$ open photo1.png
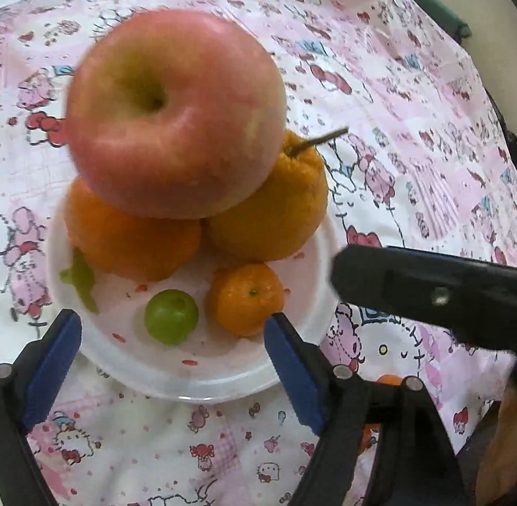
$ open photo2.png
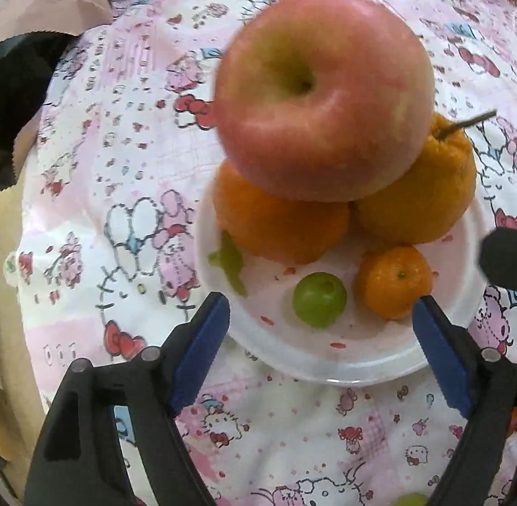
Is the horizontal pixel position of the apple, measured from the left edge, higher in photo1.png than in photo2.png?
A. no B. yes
A
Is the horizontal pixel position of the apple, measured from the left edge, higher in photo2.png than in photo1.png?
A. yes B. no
A
